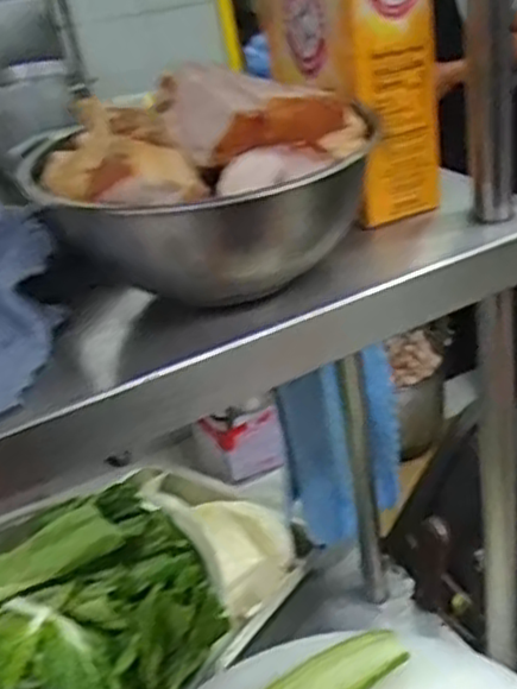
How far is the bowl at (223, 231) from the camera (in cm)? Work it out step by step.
Edges: (15, 173), (373, 142)
Physical size ≈ 17.2 cm
Size in pixels = √((373 − 15)² + (173 − 142)²) = 359 px
Focal length ≈ 810 px
Distance from the camera = focal length × physical size ÷ size in pixels = 810 × 17.2 ÷ 359 = 38.8 cm
